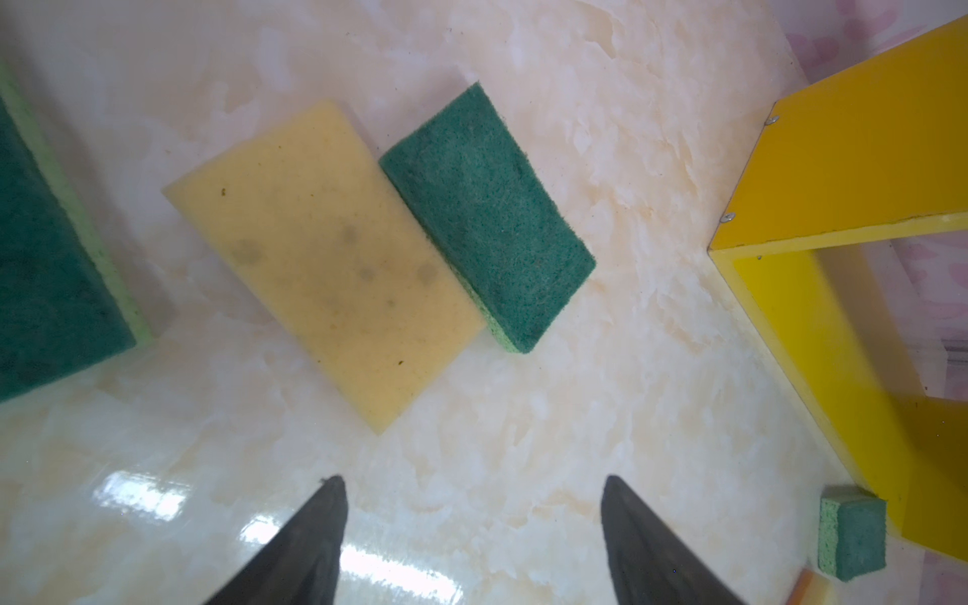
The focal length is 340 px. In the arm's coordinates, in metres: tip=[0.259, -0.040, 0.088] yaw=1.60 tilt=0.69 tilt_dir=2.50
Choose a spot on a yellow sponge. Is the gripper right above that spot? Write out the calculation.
Yellow sponge: pixel (294, 204)
Where the gripper would land: (392, 422)
Gap right in the image ≈ -0.045 m
Gap up in the image ≈ 0.088 m
Image right, in the arm's axes = (cos(yaw), sin(yaw)) = (cos(1.60), sin(1.60)) = (-0.029, 1.000)
Image up, in the arm's axes = (-sin(yaw), cos(yaw)) = (-1.000, -0.029)
Move = gap right × image right + gap up × image up = -0.045 × (-0.029, 1.000) + 0.088 × (-1.000, -0.029) = (-0.087, -0.048) m
Goal = tip + move = (0.259, -0.040) + (-0.087, -0.048) = (0.172, -0.088) m
Distance to move = √((-0.087)² + (-0.048)²) = 0.099 m
Lined up (within 0.02 m)? 0.099 ≥ 0.02, so no
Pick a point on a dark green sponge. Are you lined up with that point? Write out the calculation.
Dark green sponge: pixel (72, 320)
Where the gripper would land: (392, 422)
Gap right in the image ≈ -0.105 m
Gap up in the image ≈ 0.047 m
Image right, in the arm's axes = (cos(yaw), sin(yaw)) = (cos(1.60), sin(1.60)) = (-0.029, 1.000)
Image up, in the arm's axes = (-sin(yaw), cos(yaw)) = (-1.000, -0.029)
Move = gap right × image right + gap up × image up = -0.105 × (-0.029, 1.000) + 0.047 × (-1.000, -0.029) = (-0.044, -0.106) m
Goal = tip + move = (0.259, -0.040) + (-0.044, -0.106) = (0.215, -0.146) m
Distance to move = √((-0.044)² + (-0.106)²) = 0.115 m
Lined up (within 0.02 m)? 0.115 ≥ 0.02, so no
